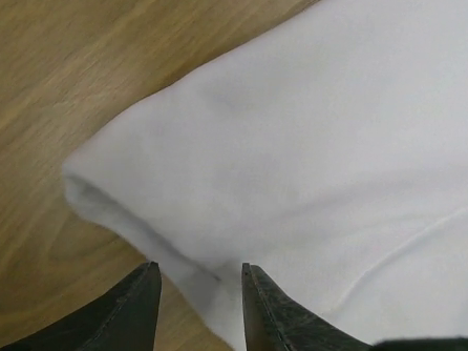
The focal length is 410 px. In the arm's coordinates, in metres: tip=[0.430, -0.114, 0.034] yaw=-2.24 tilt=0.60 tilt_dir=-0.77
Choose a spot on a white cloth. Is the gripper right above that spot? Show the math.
White cloth: at (358, 152)
Spot straight below the gripper: (198, 255)
Gap right in the image ≈ 0.062 m
Gap up in the image ≈ 0.040 m
Image right, in the arm's axes = (cos(yaw), sin(yaw)) = (cos(-2.24), sin(-2.24)) = (-0.620, -0.784)
Image up, in the arm's axes = (-sin(yaw), cos(yaw)) = (0.784, -0.620)
Move = gap right × image right + gap up × image up = 0.062 × (-0.620, -0.784) + 0.040 × (0.784, -0.620) = (-0.007, -0.073) m
New position = tip + move = (0.430, -0.114) + (-0.007, -0.073) = (0.423, -0.187) m
Distance to move = √((-0.007)² + (-0.073)²) = 0.073 m
Lined up (within 0.02 m)? 0.073 ≥ 0.02, so no
